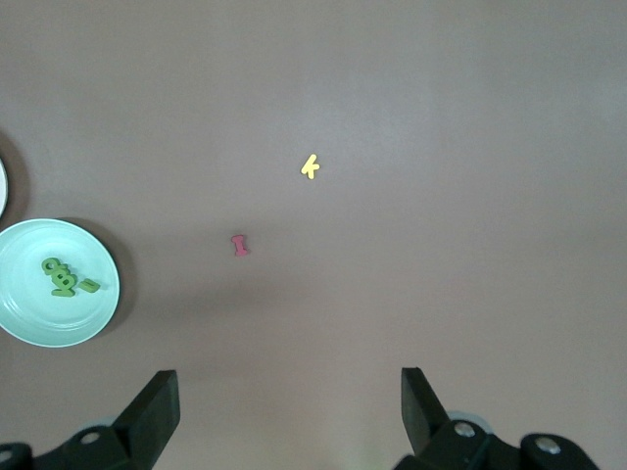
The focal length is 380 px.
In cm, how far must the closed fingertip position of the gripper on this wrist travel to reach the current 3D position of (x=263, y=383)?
51.5

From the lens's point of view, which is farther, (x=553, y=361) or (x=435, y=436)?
(x=553, y=361)

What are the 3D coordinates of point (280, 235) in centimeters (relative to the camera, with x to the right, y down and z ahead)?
(-5.5, -0.2, 59.9)

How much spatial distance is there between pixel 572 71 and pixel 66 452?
0.750m

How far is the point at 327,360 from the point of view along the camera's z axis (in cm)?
63.9

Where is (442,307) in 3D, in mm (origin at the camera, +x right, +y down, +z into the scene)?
(214, 120, 638)

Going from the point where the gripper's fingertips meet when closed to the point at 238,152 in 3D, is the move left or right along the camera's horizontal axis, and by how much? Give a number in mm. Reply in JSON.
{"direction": "left", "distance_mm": 106}

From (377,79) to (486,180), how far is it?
0.237m

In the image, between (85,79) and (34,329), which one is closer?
(85,79)

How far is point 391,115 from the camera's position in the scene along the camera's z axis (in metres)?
0.582

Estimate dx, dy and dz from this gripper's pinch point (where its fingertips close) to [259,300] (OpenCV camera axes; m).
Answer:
(-0.080, 0.043, 0.450)

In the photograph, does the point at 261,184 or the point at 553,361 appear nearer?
the point at 261,184

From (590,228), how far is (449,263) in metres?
0.250

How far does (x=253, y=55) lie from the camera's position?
1.820ft

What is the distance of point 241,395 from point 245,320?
133 mm

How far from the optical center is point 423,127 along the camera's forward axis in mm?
588

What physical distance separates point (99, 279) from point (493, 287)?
639 millimetres

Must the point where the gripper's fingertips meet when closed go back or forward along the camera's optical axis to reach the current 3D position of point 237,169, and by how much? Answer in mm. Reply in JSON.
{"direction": "forward", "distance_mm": 415}

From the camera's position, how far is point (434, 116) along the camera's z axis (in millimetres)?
587

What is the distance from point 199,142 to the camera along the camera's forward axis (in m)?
0.568

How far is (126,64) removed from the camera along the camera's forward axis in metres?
0.544

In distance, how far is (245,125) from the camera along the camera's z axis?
57.0cm

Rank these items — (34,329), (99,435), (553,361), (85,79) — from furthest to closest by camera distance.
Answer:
(553,361)
(34,329)
(85,79)
(99,435)

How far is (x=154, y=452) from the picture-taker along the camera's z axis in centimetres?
12.5

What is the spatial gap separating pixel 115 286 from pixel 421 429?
572 mm

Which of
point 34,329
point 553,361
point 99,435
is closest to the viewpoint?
point 99,435

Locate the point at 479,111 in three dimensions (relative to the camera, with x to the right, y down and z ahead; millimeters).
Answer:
(257, -197, 590)
